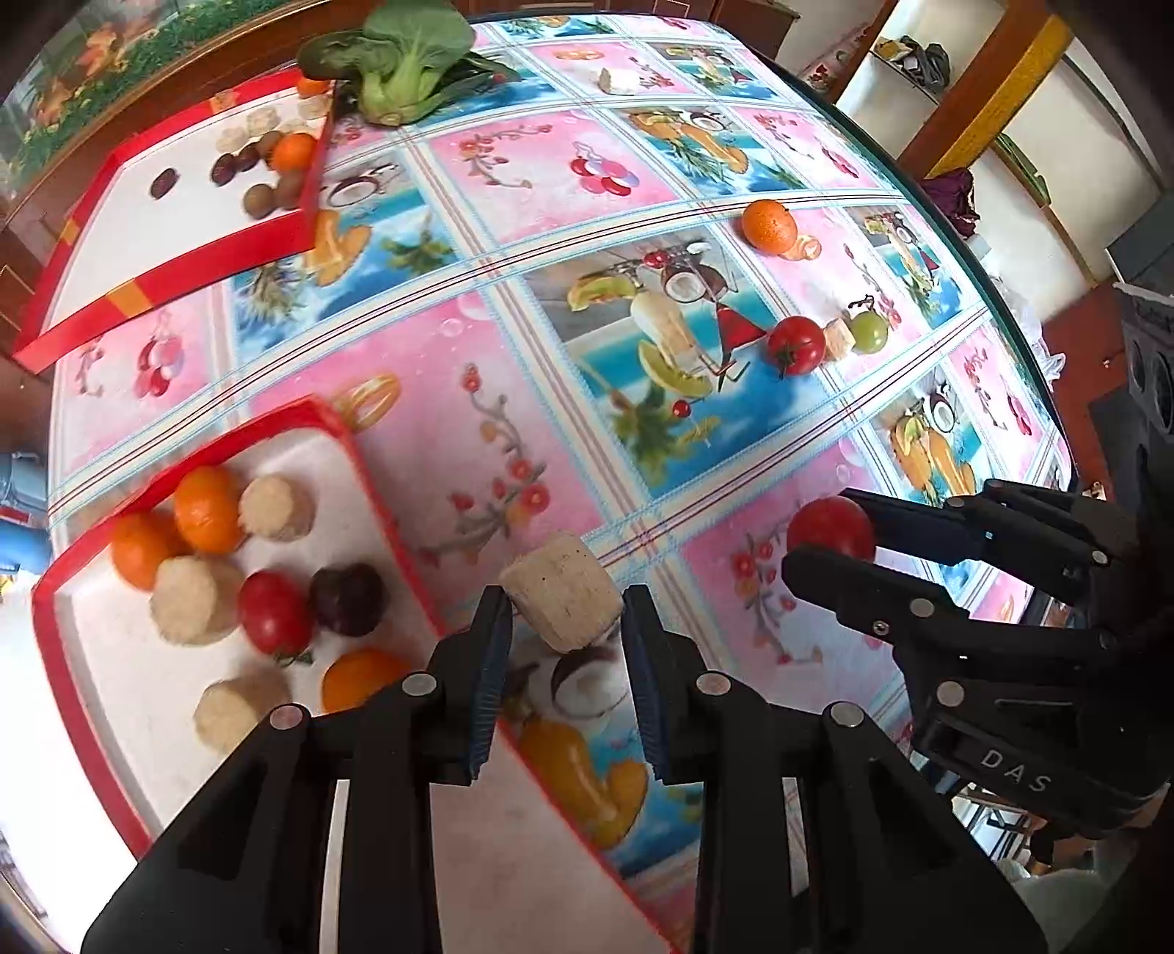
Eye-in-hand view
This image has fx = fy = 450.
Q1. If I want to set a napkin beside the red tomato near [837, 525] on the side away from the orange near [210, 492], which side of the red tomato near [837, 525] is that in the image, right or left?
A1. right

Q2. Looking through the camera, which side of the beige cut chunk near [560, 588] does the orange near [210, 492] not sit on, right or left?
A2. right

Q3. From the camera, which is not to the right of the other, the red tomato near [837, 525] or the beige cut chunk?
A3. the beige cut chunk

